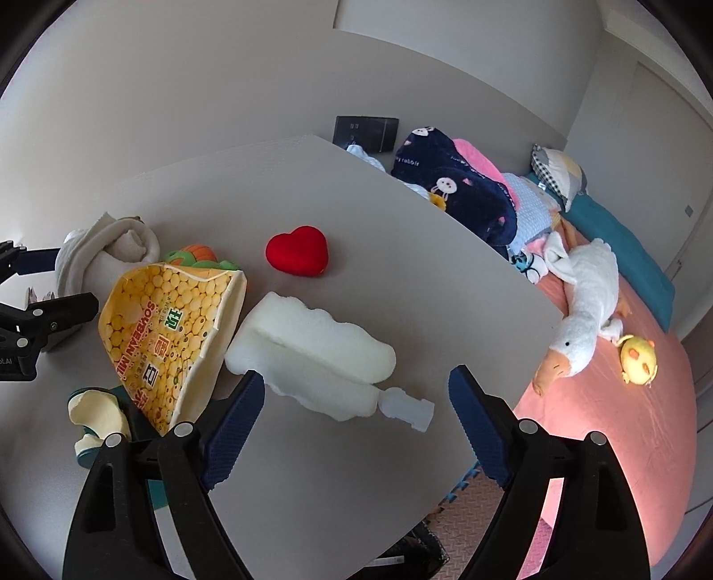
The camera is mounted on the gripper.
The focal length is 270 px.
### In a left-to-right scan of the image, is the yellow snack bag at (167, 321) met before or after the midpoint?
before

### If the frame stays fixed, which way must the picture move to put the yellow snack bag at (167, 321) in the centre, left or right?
right

